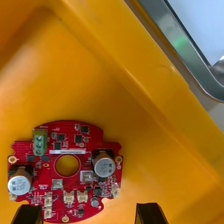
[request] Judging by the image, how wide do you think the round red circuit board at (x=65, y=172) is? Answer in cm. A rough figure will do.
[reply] 9
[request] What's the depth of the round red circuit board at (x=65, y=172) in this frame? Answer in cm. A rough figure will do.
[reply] 17
